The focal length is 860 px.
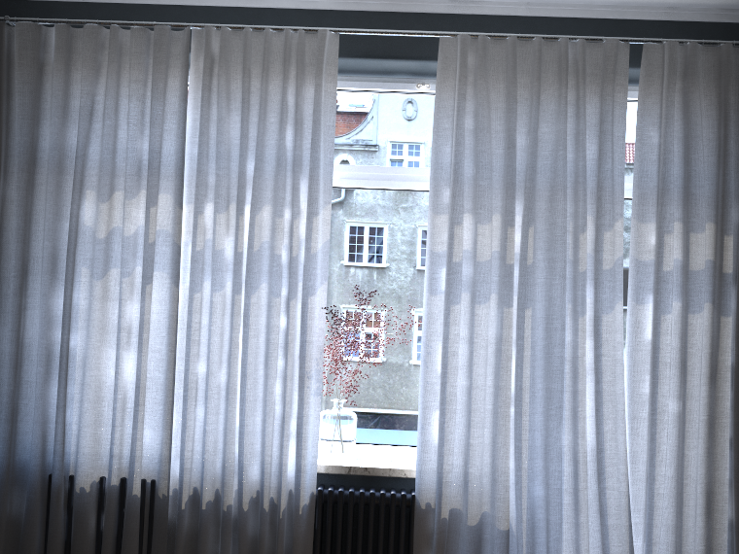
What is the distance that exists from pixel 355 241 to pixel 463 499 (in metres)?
1.33

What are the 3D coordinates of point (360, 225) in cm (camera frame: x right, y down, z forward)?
(-5, -25, 422)

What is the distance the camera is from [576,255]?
148 inches

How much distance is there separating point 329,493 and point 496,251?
4.25 feet

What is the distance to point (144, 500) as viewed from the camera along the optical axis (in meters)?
3.76

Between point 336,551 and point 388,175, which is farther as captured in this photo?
point 388,175

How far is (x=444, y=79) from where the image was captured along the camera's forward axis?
3.88m

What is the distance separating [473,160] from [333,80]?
720mm

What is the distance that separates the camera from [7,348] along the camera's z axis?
3.79 meters

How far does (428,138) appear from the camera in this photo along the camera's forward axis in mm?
4257

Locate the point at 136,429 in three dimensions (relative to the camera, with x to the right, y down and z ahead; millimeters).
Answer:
(-1023, 668, 3735)

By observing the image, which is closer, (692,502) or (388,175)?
(692,502)

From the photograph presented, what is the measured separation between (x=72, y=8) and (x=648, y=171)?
2.76 metres

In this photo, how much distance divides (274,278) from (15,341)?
1.20 meters

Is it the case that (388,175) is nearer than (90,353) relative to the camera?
No

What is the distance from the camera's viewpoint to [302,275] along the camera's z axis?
383 centimetres

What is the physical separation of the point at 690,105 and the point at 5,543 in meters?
3.58

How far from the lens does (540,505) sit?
3702 mm

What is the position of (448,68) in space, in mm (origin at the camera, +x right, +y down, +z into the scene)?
(350, -923, 3889)

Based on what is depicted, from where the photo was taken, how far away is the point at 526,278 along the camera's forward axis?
3.75m

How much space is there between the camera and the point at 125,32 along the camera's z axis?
3.96 m
